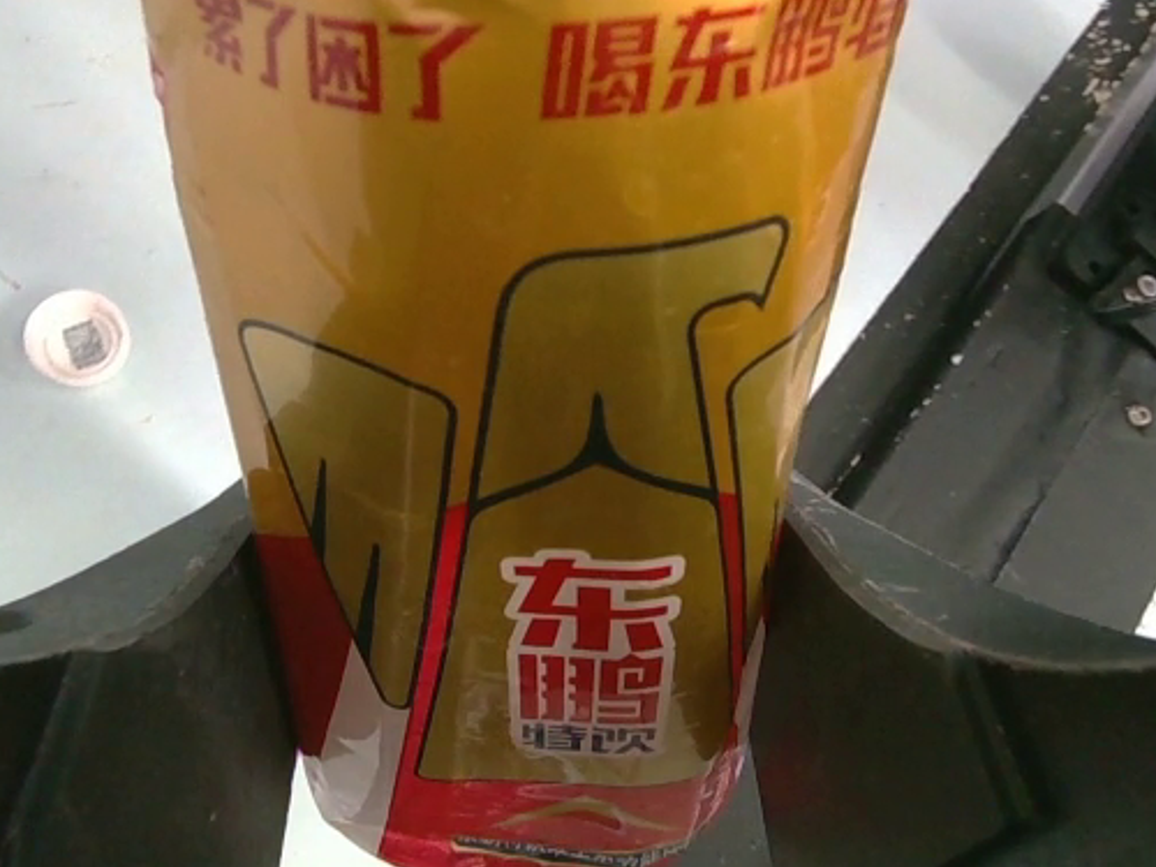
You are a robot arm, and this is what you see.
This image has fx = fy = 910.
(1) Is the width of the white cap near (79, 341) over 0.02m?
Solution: yes
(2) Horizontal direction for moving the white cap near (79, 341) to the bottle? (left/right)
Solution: right
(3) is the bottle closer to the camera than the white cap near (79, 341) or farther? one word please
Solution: closer
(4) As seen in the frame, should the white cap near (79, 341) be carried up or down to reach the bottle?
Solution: up
